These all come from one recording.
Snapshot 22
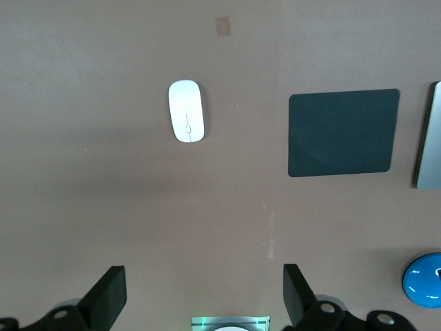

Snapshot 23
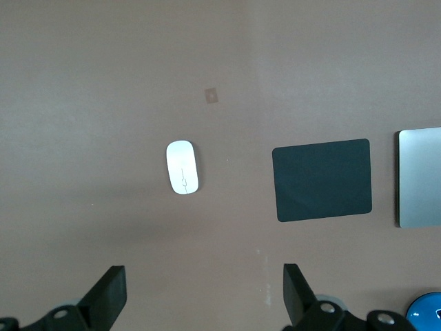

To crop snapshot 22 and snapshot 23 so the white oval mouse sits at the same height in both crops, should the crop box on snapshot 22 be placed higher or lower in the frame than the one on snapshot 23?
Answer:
higher
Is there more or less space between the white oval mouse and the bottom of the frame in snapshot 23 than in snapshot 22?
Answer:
less
